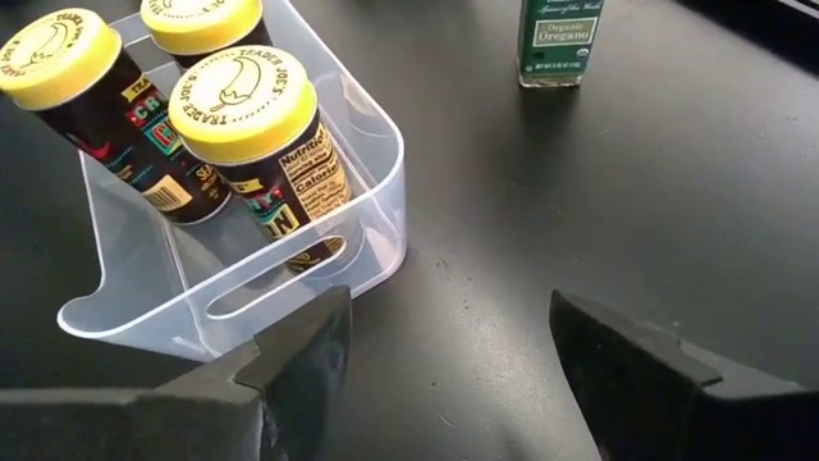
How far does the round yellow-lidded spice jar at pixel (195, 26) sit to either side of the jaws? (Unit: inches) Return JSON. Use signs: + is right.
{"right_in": -4.0}
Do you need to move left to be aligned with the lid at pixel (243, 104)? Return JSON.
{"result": true}
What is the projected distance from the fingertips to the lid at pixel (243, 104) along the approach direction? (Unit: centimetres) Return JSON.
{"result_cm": 5.0}
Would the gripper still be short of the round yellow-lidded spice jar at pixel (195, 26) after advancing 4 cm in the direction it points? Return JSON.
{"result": true}
